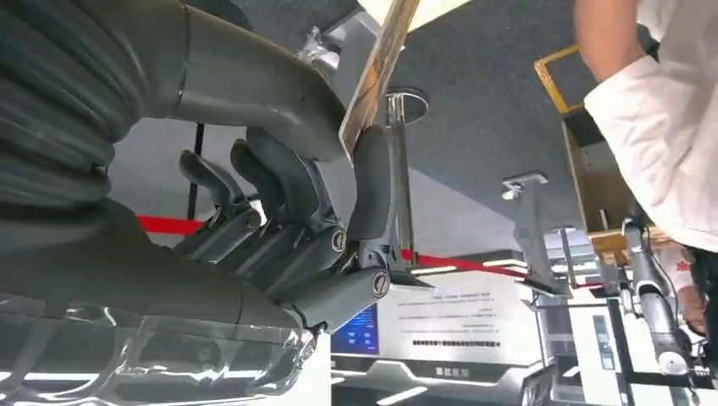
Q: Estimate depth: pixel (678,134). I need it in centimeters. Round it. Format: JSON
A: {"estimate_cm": 51}
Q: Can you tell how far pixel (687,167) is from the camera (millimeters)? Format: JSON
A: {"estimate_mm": 507}
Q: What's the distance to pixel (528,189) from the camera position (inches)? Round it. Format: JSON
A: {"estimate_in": 115}
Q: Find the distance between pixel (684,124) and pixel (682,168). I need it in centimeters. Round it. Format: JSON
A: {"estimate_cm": 6}
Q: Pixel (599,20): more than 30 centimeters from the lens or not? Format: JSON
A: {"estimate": true}
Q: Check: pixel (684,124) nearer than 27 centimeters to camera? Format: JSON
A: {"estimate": false}
